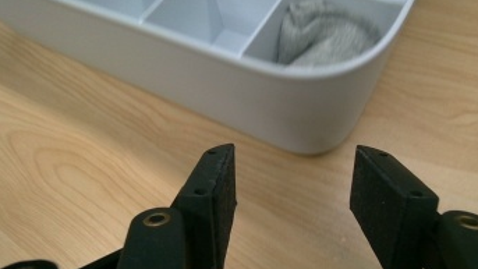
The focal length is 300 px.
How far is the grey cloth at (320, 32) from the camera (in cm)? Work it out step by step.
Physical size ≈ 5.1 cm
Endpoints: (280, 32), (378, 32)
Size in the image = 378 - 280 = 98 px
Depth = focal length · physical size / size in the image = 300 · 5.1 / 98 = 15.6 cm
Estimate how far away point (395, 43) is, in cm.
20.4
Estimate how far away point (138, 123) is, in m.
0.199
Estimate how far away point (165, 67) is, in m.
0.153
